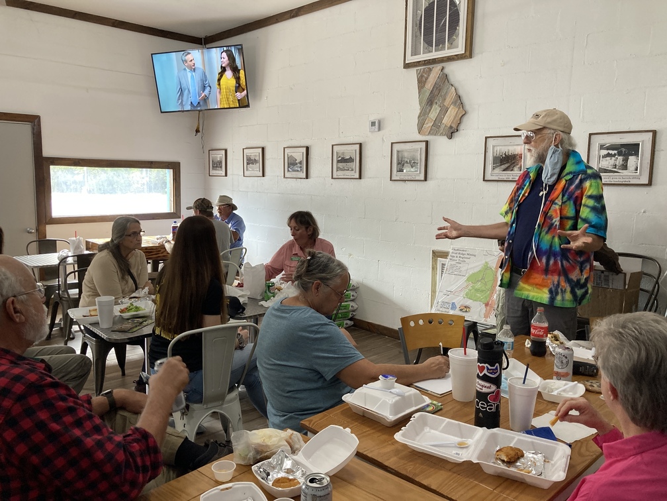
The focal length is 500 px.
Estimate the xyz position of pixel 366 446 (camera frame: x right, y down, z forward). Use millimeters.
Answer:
(96, 572, 1449)

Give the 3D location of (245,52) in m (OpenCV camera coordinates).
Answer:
(-1.21, -2.71, 6.78)

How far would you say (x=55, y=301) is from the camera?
184 inches

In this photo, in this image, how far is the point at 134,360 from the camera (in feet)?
14.3

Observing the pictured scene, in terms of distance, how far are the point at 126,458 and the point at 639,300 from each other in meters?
3.53

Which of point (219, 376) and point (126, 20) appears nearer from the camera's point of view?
point (219, 376)

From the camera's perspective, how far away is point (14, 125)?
585 centimetres

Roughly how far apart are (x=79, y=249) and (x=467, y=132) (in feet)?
13.3

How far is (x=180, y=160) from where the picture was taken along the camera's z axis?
7.42 m

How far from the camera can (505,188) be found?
4172 millimetres

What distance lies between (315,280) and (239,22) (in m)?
5.77

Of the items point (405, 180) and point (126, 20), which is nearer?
point (405, 180)

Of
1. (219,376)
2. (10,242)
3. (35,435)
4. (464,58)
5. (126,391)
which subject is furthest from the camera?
(10,242)

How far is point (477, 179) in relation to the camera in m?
4.36

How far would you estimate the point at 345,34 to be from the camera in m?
5.41

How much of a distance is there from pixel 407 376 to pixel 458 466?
57cm

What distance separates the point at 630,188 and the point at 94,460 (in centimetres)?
367

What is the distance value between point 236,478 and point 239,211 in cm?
606

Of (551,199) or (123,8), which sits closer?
(551,199)

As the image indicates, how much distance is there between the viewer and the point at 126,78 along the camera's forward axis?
673 centimetres

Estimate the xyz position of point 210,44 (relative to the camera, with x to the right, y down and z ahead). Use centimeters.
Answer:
(-184, -308, 740)

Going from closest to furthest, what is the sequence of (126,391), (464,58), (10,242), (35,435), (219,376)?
(35,435) → (126,391) → (219,376) → (464,58) → (10,242)

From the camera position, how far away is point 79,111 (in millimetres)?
6367
